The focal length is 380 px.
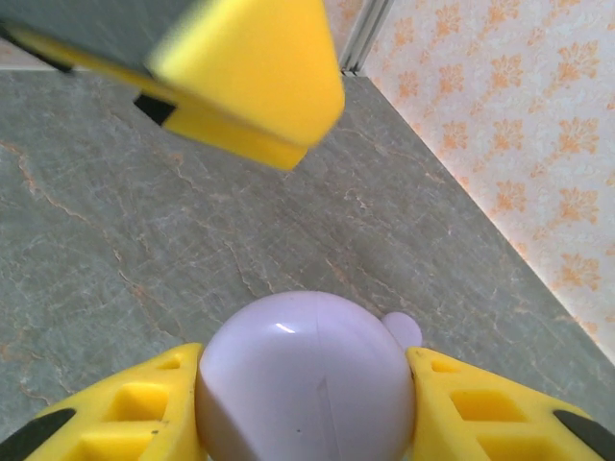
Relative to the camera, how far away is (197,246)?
391mm

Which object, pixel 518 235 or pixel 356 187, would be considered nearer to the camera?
pixel 356 187

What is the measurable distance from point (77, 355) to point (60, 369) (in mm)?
14

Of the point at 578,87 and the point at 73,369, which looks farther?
the point at 578,87

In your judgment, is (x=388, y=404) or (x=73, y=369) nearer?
(x=388, y=404)

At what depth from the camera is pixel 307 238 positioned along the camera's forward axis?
1.463ft

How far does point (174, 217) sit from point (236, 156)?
131mm

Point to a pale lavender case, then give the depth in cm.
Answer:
(288,355), 7.2 cm

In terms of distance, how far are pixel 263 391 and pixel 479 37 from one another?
0.671m

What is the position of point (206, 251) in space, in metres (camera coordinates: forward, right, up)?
(0.391, -0.109, -0.025)

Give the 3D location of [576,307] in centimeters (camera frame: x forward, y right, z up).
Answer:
(53.9, 38.3, -11.7)

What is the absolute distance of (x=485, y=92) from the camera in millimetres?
593

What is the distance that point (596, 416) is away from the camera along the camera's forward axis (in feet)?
1.411

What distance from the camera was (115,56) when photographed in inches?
2.38

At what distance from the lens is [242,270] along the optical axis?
39.1cm

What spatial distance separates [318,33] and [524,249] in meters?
0.615

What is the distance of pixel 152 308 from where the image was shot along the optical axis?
33.7 cm

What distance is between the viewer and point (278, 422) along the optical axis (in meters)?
0.069
